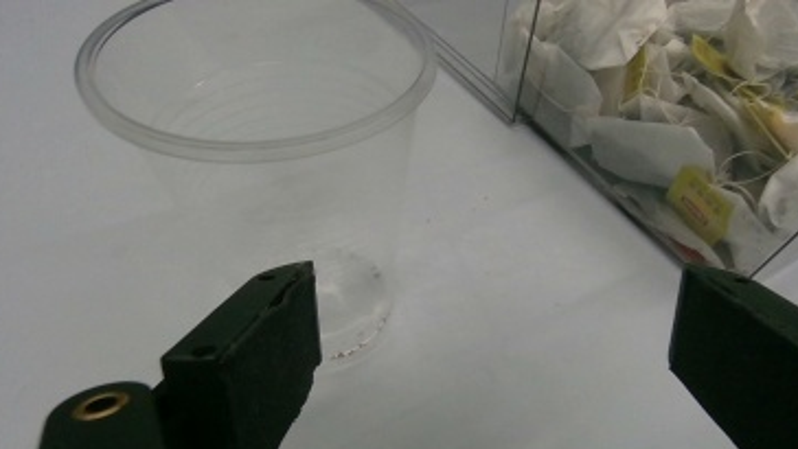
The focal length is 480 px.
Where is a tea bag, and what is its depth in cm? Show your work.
Location: (647, 165)
Endpoints: (645, 183), (652, 124)
Apparent span = √((652 − 645)² + (183 − 124)²) = 59 px
Physical span ≈ 2.5 cm
Distance = focal length × physical span / apparent span = 480 × 2.5 / 59 = 20.3 cm
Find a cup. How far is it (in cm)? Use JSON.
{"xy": [264, 93], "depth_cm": 13.4}
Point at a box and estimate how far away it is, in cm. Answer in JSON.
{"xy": [724, 106], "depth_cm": 16.8}
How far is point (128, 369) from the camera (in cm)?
15.0
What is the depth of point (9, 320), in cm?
15.7
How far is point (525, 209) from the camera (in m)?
0.212
